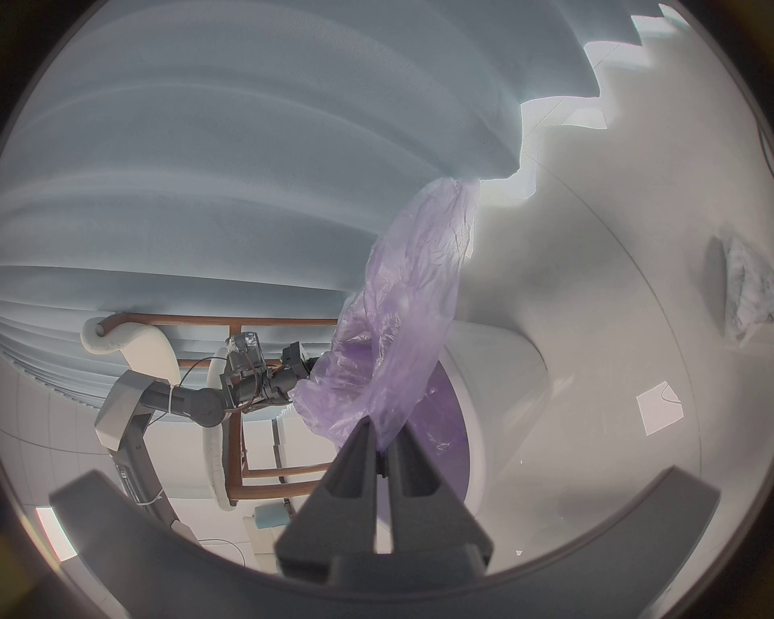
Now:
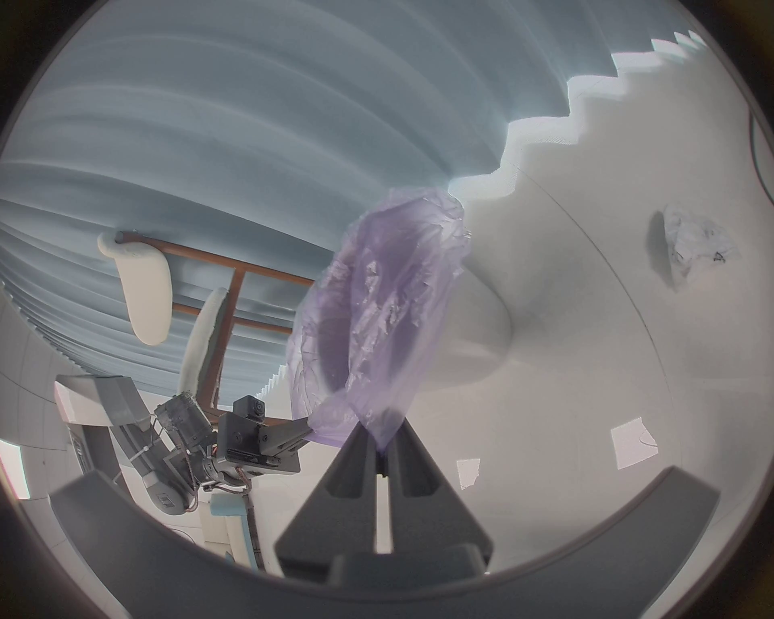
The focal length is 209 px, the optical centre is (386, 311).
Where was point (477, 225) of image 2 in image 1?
[497, 243]
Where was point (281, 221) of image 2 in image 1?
[263, 274]
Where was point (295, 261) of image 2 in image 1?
[291, 304]
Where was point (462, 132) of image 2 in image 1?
[470, 130]
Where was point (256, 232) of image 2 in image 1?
[241, 283]
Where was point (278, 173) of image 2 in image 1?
[244, 220]
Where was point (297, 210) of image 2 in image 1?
[278, 257]
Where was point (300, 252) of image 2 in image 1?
[295, 293]
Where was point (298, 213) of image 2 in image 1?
[281, 260]
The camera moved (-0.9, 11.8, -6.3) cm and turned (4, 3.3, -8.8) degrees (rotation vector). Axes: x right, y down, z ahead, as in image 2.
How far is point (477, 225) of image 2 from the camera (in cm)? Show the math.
Match in image 1: (497, 243)
Lens distortion: too large to triangulate
Depth by eye ≈ 40.3 cm
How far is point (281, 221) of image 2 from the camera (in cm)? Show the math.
Match in image 1: (263, 274)
Lens distortion: too large to triangulate
Depth by eye ≈ 41.0 cm
